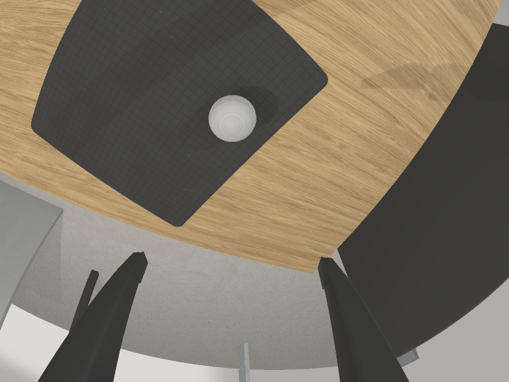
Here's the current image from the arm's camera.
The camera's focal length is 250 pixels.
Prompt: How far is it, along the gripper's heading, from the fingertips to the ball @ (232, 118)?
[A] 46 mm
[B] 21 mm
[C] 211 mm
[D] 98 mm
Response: [C]

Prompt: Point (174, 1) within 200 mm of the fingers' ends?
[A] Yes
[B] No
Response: [B]

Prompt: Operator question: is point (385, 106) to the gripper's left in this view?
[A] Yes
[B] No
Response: [B]

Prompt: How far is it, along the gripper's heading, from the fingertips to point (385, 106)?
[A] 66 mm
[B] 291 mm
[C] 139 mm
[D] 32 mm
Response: [B]

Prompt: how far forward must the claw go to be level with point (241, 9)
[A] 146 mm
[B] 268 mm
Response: [B]

